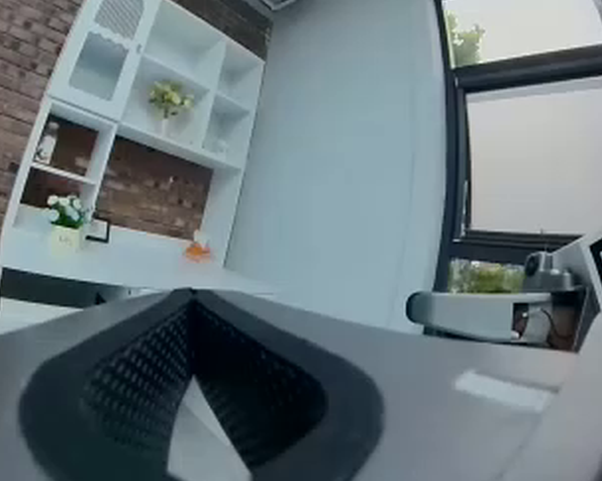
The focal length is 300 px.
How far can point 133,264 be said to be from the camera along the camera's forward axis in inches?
38.58

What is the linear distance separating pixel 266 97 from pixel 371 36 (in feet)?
2.579

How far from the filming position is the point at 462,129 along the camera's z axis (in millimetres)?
1483

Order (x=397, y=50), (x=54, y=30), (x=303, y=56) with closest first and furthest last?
(x=54, y=30) < (x=397, y=50) < (x=303, y=56)

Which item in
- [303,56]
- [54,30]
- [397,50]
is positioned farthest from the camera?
[303,56]

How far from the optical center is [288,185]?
172.2 cm

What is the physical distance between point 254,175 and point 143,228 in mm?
771

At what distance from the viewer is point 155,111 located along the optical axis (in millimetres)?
1227

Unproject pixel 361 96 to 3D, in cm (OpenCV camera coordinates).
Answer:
(36.2, -75.0, 154.4)

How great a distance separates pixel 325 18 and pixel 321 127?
820 mm

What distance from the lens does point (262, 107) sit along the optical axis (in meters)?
1.890

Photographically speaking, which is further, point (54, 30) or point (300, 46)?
point (300, 46)

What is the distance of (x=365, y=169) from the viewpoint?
150.7 cm

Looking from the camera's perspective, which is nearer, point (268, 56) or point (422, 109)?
point (422, 109)

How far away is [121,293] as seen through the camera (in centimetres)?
84.7

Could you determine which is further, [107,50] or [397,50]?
[397,50]

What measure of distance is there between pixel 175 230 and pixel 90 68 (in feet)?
3.294

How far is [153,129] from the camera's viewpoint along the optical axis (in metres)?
1.246

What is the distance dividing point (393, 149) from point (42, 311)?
4.986ft

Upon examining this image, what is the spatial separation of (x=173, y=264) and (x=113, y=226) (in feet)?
1.150

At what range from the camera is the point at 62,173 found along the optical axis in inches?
31.51

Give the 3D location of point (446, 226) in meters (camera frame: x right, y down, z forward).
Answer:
(0.712, -0.042, 1.527)

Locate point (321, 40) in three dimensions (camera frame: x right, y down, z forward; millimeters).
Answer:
(209, -1251, 1697)
